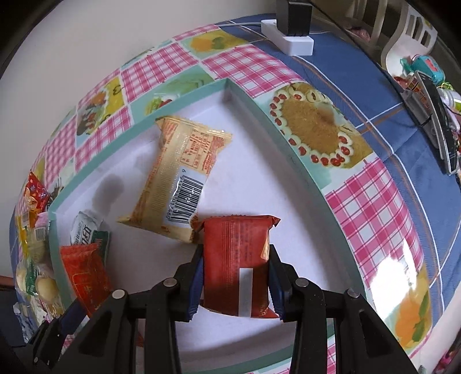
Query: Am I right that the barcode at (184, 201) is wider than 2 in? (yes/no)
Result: No
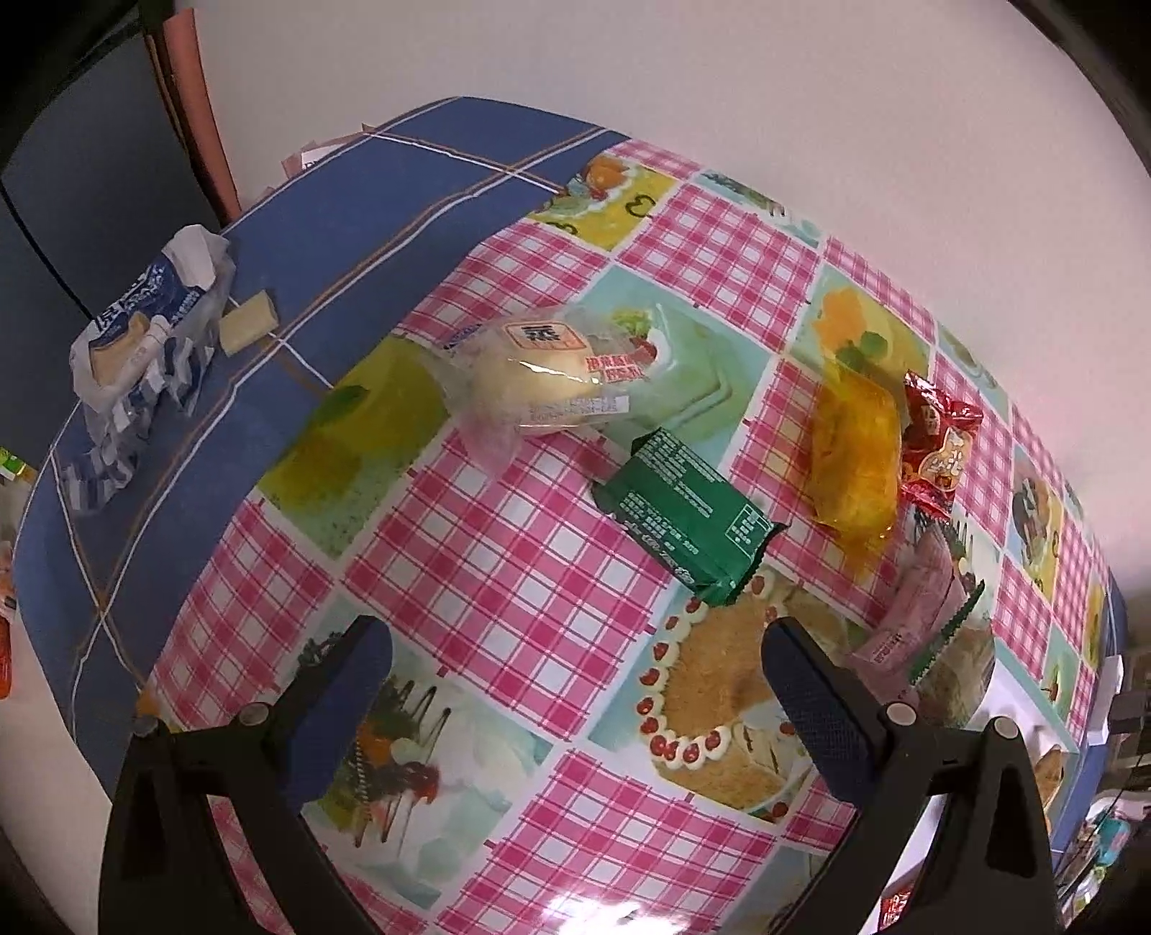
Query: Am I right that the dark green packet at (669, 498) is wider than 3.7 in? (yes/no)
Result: No
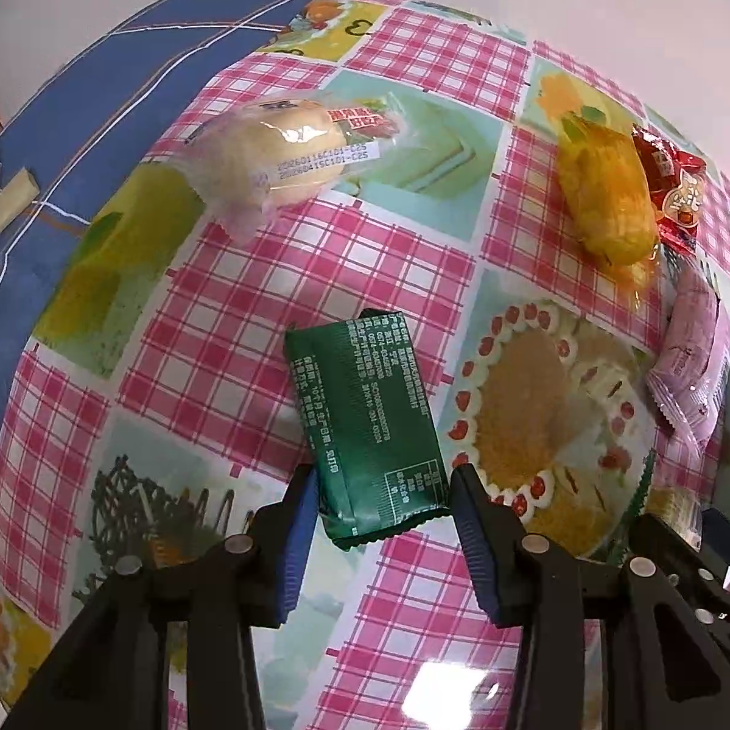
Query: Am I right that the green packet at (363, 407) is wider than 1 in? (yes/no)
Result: Yes
